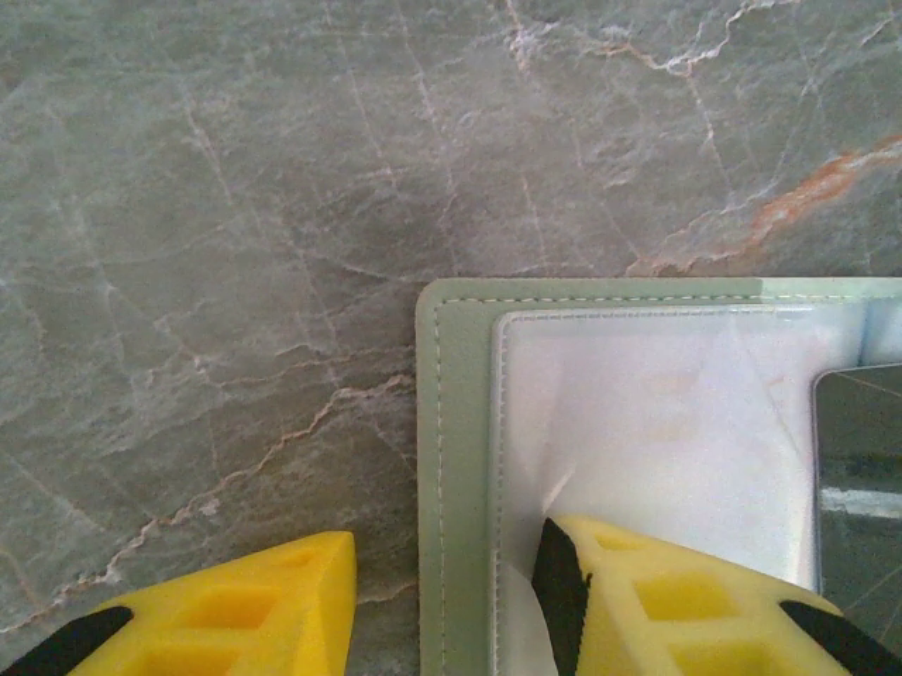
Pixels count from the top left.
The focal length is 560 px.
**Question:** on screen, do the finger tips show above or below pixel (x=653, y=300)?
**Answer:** In the image, the finger tips are below pixel (x=653, y=300).

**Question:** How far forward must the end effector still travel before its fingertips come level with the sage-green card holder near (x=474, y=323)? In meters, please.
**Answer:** Roughly 0.014 meters ahead of the tips.

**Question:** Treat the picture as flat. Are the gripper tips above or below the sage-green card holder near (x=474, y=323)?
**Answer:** The gripper tips appear below the sage-green card holder near (x=474, y=323) in the picture.

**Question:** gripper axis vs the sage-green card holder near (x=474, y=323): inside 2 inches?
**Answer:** Yes

